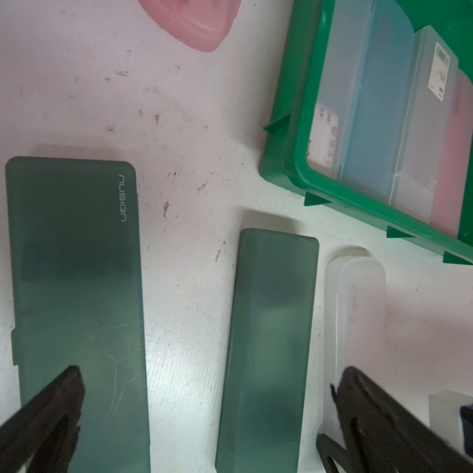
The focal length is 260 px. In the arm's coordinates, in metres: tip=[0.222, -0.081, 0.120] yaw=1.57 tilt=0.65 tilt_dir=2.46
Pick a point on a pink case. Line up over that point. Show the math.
Pink case: at (196, 20)
Where the gripper would land: (144, 308)
Offset right in the image ≈ 0.033 m
Offset up in the image ≈ 0.195 m
Image right, in the arm's axes = (cos(yaw), sin(yaw)) = (cos(1.57), sin(1.57)) = (0.001, 1.000)
Image up, in the arm's axes = (-sin(yaw), cos(yaw)) = (-1.000, 0.001)
Move = offset right × image right + offset up × image up = 0.033 × (0.001, 1.000) + 0.195 × (-1.000, 0.001) = (-0.195, 0.033) m
Target = tip + move = (0.222, -0.081) + (-0.195, 0.033) = (0.027, -0.048) m
Length of the move = √((-0.195)² + 0.033²) = 0.198 m
Lined up before moving (within 0.02 m)? 0.198 ≥ 0.02, so no
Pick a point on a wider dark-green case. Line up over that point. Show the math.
Wider dark-green case: at (72, 199)
Where the gripper would land: (144, 308)
Offset right in the image ≈ -0.046 m
Offset up in the image ≈ 0.069 m
Image right, in the arm's axes = (cos(yaw), sin(yaw)) = (cos(1.57), sin(1.57)) = (0.001, 1.000)
Image up, in the arm's axes = (-sin(yaw), cos(yaw)) = (-1.000, 0.001)
Move = offset right × image right + offset up × image up = -0.046 × (0.001, 1.000) + 0.069 × (-1.000, 0.001) = (-0.069, -0.046) m
Target = tip + move = (0.222, -0.081) + (-0.069, -0.046) = (0.153, -0.127) m
Length of the move = √((-0.069)² + (-0.046)²) = 0.083 m
Lined up before moving (within 0.02 m)? 0.083 ≥ 0.02, so no
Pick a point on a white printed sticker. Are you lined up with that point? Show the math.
White printed sticker: at (440, 63)
Where the gripper would land: (144, 308)
Offset right in the image ≈ 0.326 m
Offset up in the image ≈ 0.232 m
Image right, in the arm's axes = (cos(yaw), sin(yaw)) = (cos(1.57), sin(1.57)) = (0.001, 1.000)
Image up, in the arm's axes = (-sin(yaw), cos(yaw)) = (-1.000, 0.001)
Move = offset right × image right + offset up × image up = 0.326 × (0.001, 1.000) + 0.232 × (-1.000, 0.001) = (-0.232, 0.326) m
Target = tip + move = (0.222, -0.081) + (-0.232, 0.326) = (-0.010, 0.245) m
Length of the move = √((-0.232)² + 0.326²) = 0.400 m
Lined up (within 0.02 m)? 0.400 ≥ 0.02, so no
